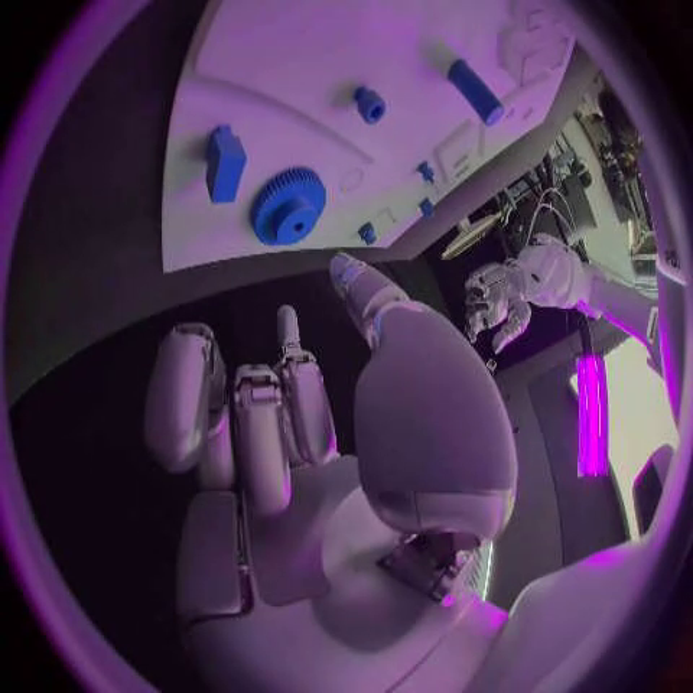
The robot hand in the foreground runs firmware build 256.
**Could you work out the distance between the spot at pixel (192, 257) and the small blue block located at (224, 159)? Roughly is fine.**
Roughly 10 centimeters in a straight line.

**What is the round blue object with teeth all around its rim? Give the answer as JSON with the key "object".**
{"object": "gear"}

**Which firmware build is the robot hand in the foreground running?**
The robot hand in the foreground is running firmware build 256.

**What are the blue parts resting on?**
The blue parts are resting on a white board.

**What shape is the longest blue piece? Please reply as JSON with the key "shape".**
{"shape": "cylinder"}

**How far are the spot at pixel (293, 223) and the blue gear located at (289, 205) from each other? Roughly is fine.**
Around 1 centimeter.

